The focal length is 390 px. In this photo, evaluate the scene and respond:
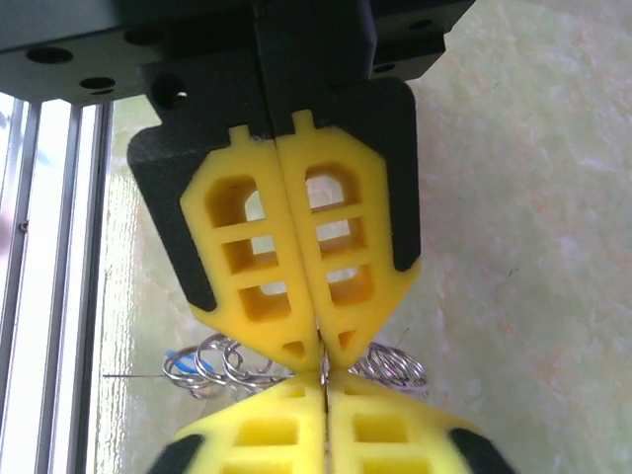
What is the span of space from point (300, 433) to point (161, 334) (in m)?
0.238

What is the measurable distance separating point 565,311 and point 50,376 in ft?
1.338

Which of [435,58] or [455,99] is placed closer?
[435,58]

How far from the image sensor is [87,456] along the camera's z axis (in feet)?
0.821

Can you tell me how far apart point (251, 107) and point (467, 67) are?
1.275ft

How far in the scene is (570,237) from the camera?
0.358 meters

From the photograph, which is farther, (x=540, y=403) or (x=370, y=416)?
(x=540, y=403)

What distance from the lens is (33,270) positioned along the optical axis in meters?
0.271

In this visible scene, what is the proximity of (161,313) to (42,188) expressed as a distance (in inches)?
5.17

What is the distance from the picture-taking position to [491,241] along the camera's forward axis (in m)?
0.341

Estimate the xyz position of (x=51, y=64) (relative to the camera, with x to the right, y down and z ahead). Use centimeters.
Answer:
(-4.6, -3.0, 6.5)

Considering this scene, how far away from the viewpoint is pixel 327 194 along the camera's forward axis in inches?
12.77

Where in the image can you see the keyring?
[212,361]

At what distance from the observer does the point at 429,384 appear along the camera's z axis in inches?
11.77

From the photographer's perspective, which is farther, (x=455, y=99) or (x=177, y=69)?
(x=455, y=99)

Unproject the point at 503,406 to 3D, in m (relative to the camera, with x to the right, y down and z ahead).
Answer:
(0.148, 0.135, 0.305)

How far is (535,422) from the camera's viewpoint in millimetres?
307

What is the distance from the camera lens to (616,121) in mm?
405
